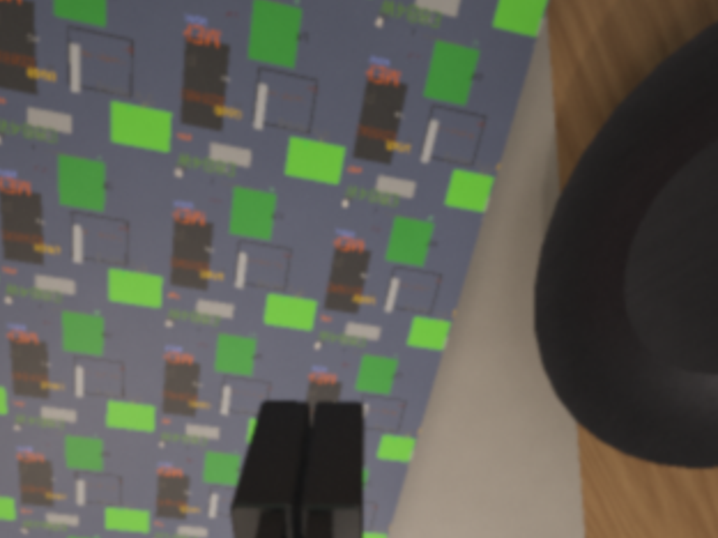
Compute the norm of the vector from the point at (693, 277) to the book seen at (203, 182). Use cm.
=> ~17.5 cm
Compute the norm of the vector from the point at (228, 72) to the point at (348, 93). Use cm.
=> ~3.4 cm
Compute the norm of the vector from the point at (81, 442) to the point at (169, 279). Use cm.
=> ~7.6 cm
Compute the norm of the vector from the point at (146, 180) to the point at (166, 408). Use cm.
=> ~8.2 cm
Where along the depth axis is the point at (228, 72), counting from the camera, in cm?
=> ~16.2 cm
Is the book seen at (203, 182) less than 8.5 cm away from where the picture was taken?
=> no
What depth does the camera see the point at (693, 277) at, in cm?
=> ~20.4 cm
